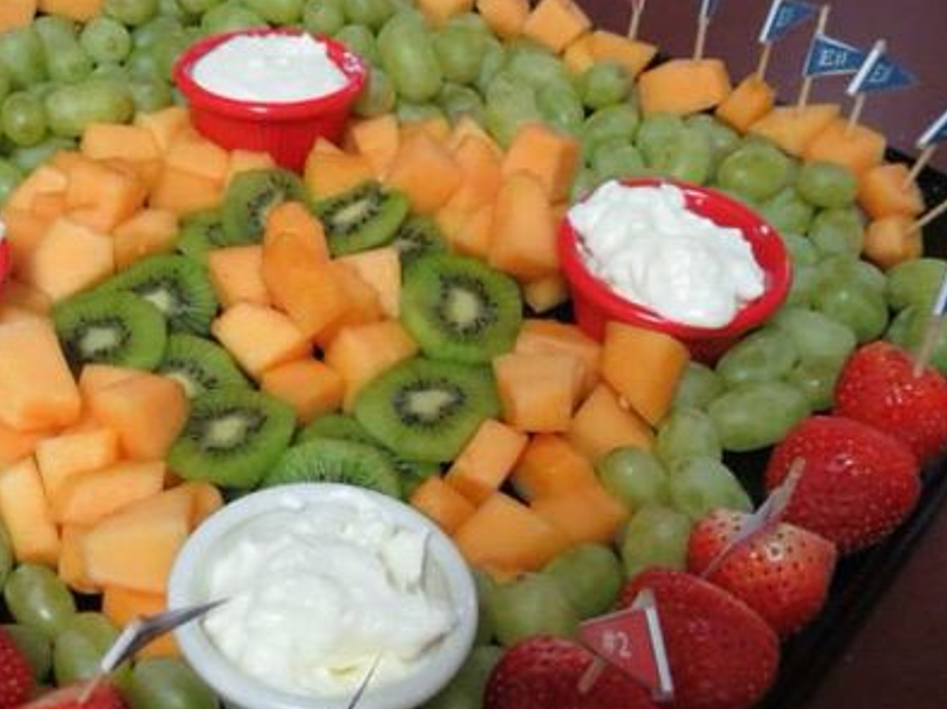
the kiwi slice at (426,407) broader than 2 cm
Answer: yep
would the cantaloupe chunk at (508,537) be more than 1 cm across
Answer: yep
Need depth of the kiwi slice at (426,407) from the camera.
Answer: It's roughly 55.3 cm from the lens.
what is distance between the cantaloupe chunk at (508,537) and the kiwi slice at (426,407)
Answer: Somewhere around 6.7 cm.
